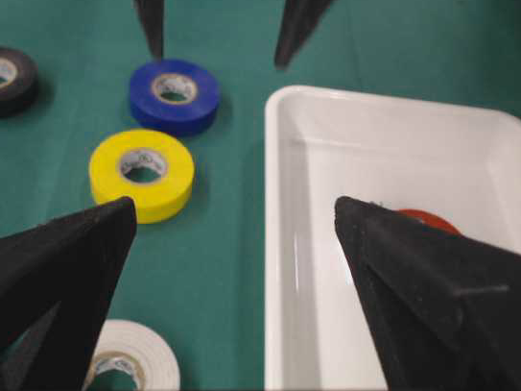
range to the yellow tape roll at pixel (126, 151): 0.443 m
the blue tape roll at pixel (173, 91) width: 0.071 m
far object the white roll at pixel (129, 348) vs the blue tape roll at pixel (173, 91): the blue tape roll
